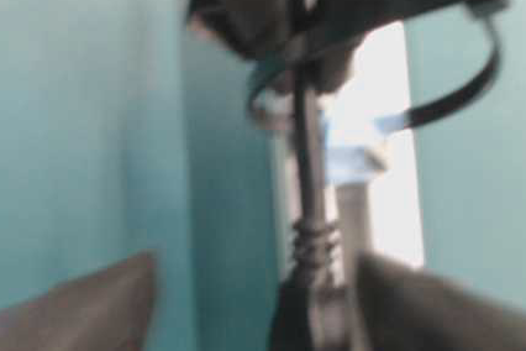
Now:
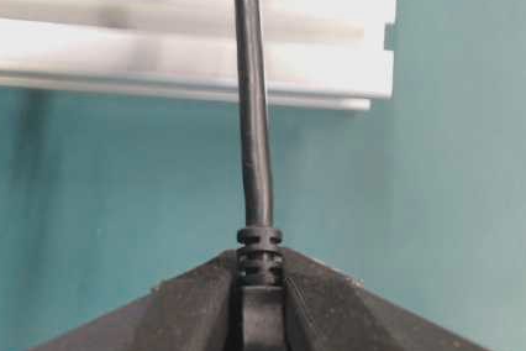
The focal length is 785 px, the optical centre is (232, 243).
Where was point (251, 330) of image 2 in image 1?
moved
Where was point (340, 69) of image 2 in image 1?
out of view
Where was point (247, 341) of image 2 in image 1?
moved
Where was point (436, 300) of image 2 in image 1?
out of view
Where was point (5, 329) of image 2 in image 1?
out of view
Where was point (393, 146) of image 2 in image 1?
out of view
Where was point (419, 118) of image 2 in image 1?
out of view
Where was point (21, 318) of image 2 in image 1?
out of view
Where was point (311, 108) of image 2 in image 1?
out of view
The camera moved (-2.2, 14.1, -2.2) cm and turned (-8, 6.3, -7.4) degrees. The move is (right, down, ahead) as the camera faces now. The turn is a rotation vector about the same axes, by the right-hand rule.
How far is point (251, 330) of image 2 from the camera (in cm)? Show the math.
Match in image 1: it moved, so can't triangulate
Depth ≈ 13.1 cm
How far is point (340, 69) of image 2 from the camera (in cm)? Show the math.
Match in image 1: out of view, so can't triangulate
Depth ≈ 19.5 cm
